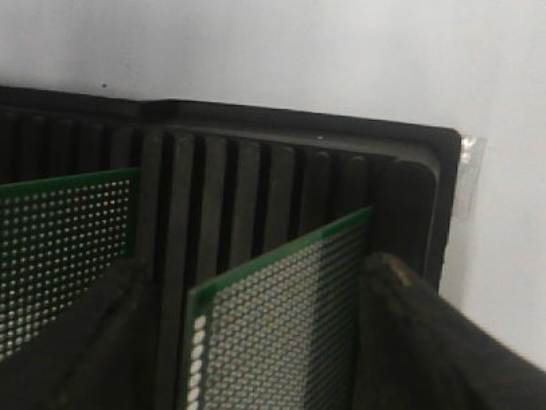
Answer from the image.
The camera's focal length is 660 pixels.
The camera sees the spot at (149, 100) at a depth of 20.8 centimetres.
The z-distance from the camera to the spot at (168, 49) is 21.5 centimetres.
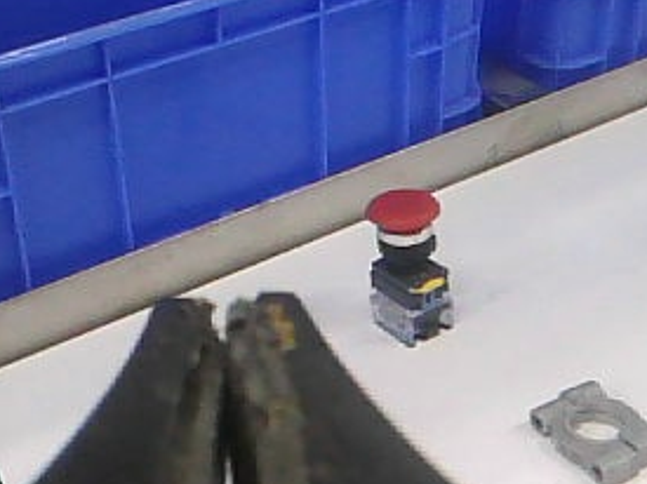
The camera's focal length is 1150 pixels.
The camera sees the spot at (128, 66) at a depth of 61.4 centimetres.
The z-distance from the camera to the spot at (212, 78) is 65.2 centimetres.
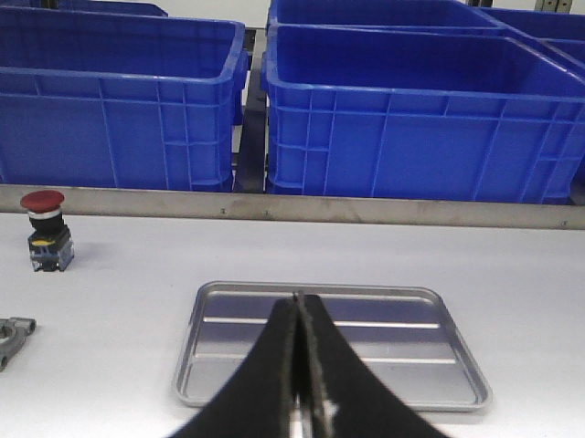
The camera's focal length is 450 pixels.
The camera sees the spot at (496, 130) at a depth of 54.6 centimetres.
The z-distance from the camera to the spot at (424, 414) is 32.7 centimetres.
